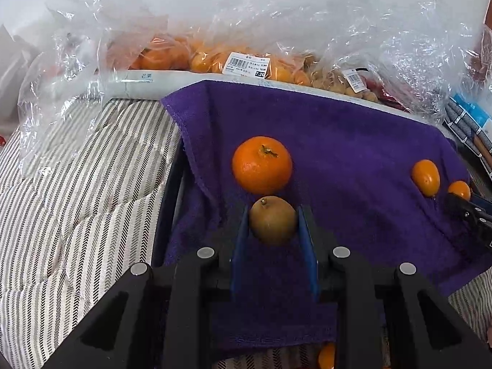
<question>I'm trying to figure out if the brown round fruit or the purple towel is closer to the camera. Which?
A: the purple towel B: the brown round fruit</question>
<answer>B: the brown round fruit</answer>
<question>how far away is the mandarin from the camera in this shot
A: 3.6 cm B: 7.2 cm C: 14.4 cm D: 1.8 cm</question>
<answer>C: 14.4 cm</answer>
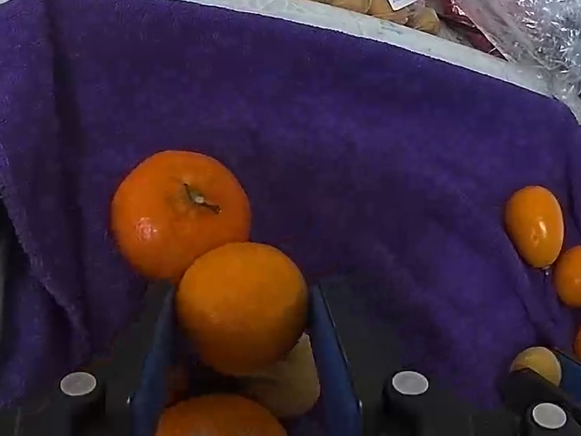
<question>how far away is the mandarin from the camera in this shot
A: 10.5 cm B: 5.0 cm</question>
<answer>A: 10.5 cm</answer>
